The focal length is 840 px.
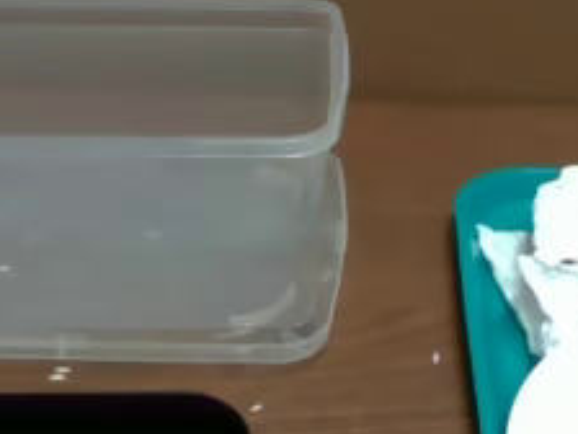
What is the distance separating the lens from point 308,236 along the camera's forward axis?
342 mm

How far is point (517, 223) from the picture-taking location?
45.1 centimetres

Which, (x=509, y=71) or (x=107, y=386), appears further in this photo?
(x=509, y=71)

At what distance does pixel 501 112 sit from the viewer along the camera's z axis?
59.2cm

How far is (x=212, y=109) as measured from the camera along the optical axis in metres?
0.505

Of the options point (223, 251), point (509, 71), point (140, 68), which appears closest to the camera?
point (223, 251)

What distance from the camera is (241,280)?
36.0 cm

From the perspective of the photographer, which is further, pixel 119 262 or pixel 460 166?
pixel 460 166

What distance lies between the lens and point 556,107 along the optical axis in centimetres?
59.9

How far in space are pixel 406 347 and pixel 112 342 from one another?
0.129 meters

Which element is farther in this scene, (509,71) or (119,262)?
(509,71)

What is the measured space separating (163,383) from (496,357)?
0.142 meters

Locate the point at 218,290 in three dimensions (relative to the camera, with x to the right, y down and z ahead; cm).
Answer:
(-2.9, 3.2, 36.7)

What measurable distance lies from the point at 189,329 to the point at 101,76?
19.2cm

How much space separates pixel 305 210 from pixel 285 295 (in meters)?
0.049

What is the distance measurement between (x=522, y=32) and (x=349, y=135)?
0.145m

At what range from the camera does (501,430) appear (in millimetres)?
321

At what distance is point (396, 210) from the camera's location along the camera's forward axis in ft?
1.561

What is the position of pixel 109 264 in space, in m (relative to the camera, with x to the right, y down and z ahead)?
(-0.074, 0.020, 0.360)

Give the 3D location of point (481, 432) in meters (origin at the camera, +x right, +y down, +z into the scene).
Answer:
(0.073, 0.082, 0.312)

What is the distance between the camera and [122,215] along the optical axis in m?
0.338

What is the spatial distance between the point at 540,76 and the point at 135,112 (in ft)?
0.944

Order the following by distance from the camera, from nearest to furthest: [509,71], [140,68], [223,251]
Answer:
1. [223,251]
2. [140,68]
3. [509,71]
